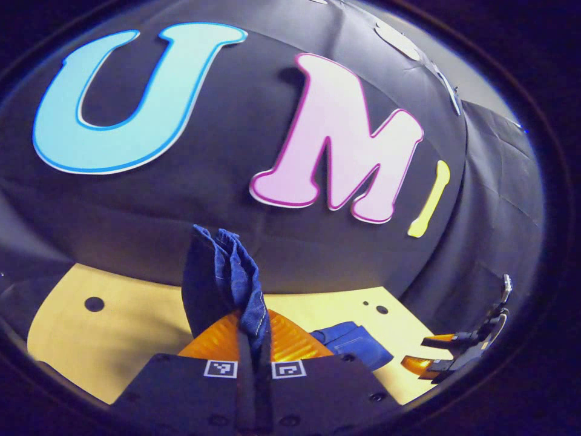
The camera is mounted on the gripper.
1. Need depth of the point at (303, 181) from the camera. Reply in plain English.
Approximately 0.300 m.
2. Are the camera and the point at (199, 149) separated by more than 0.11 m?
Yes.
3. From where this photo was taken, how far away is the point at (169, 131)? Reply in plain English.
Around 0.191 m.
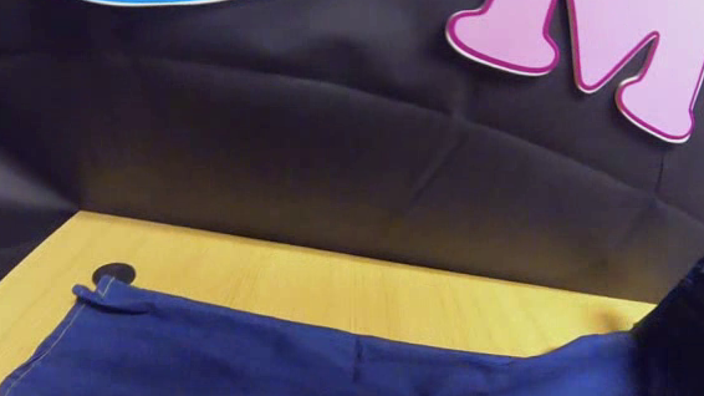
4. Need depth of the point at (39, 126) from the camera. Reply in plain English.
Approximately 0.366 m.
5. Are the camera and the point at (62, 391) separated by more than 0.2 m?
Yes.
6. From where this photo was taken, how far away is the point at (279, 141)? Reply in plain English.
Around 0.401 m.
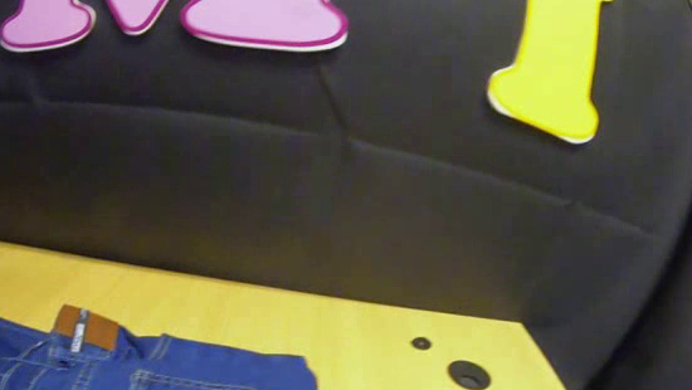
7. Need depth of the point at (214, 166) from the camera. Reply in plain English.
Approximately 0.414 m.
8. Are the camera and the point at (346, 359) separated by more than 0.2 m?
Yes.
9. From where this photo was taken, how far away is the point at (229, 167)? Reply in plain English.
Around 0.415 m.
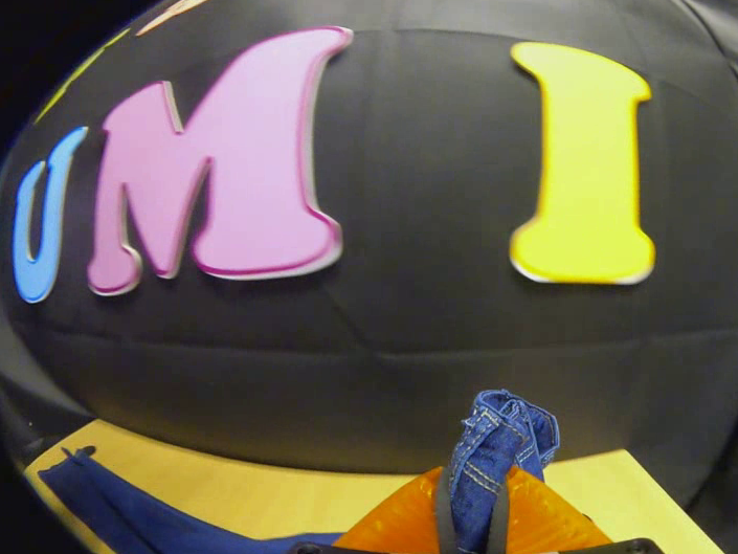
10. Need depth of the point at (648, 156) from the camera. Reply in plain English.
Approximately 0.327 m.
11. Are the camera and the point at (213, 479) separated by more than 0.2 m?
Yes.
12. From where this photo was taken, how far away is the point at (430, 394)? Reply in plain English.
Around 0.432 m.
